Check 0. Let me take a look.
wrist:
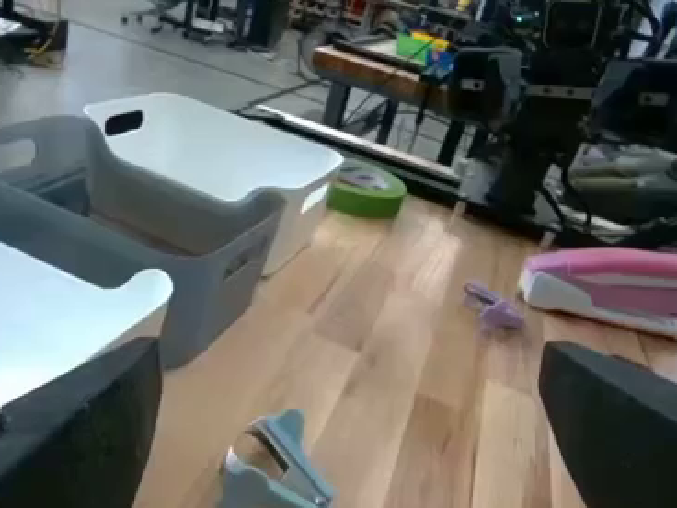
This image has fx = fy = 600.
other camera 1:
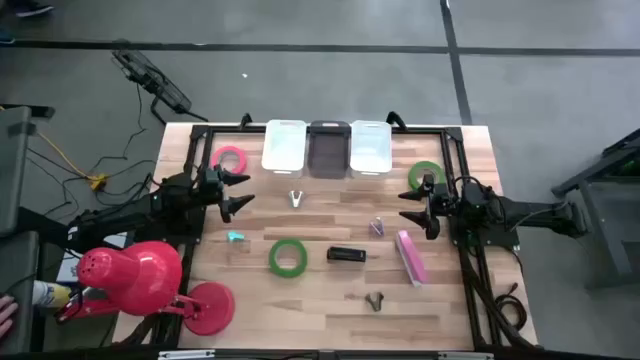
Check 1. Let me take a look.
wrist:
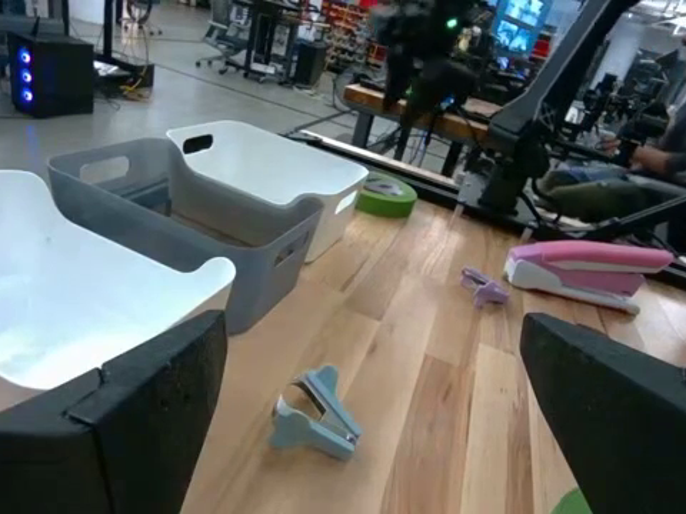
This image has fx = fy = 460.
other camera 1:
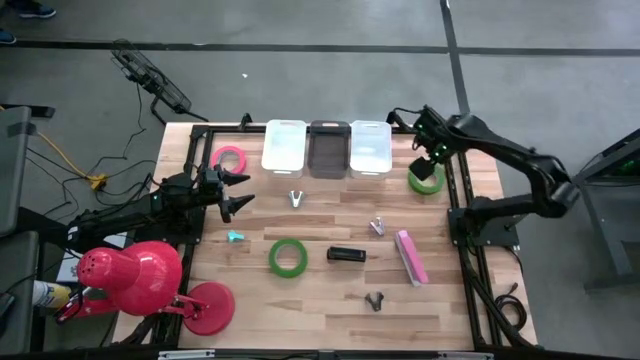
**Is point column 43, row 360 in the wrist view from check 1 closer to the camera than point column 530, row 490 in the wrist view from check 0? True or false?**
True.

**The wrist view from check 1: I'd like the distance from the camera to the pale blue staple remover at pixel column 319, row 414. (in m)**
0.288

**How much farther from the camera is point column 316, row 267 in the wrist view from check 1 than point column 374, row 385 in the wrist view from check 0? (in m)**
0.089

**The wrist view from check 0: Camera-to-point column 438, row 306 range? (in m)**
0.511

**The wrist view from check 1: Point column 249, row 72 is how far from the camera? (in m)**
5.471

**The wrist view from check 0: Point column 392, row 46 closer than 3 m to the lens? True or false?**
True.

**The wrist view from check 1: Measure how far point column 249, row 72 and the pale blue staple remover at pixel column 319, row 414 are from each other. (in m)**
5.773

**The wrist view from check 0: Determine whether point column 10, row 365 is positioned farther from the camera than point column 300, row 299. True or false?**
False.

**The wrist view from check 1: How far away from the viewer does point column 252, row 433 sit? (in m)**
0.279

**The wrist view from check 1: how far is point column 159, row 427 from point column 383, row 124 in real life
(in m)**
2.216

